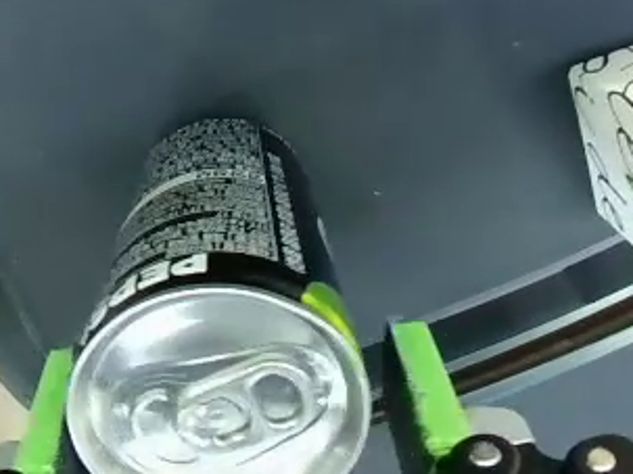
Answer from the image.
Checking: how far is the spot at (180, 197) from the spot at (44, 128) in millimeters? Answer in a sentence.
Answer: The distance is about 76 mm.
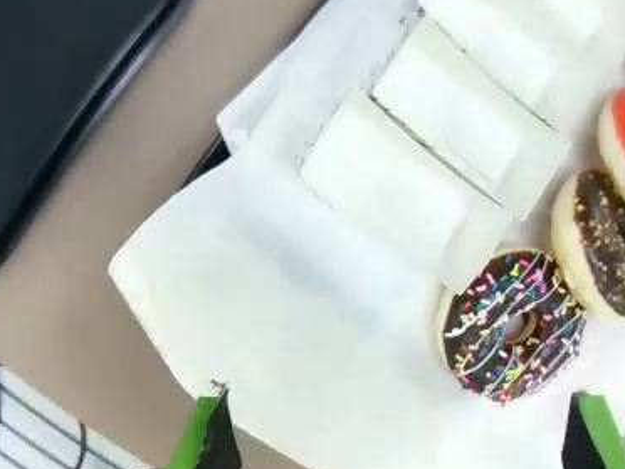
Checking: how far is the sprinkled chocolate donut at (511, 321) from the spot at (266, 269) in millimeters? Answer in a sentence.
Answer: The distance is about 141 mm.
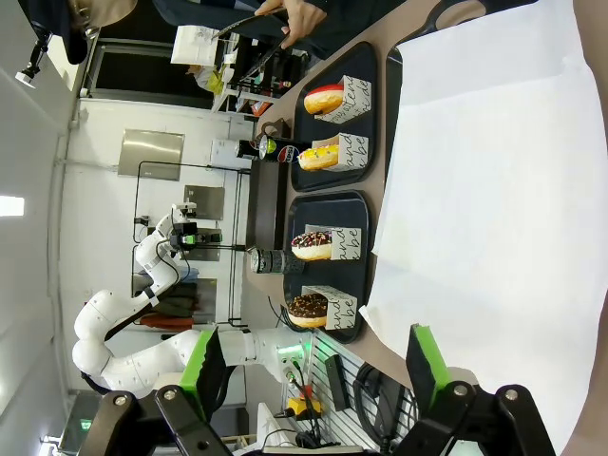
Checking: how far is the white paper sheet at (485, 190) from the spot at (61, 231) in millimeters? Answer in a sentence.
Answer: The distance is about 4068 mm.
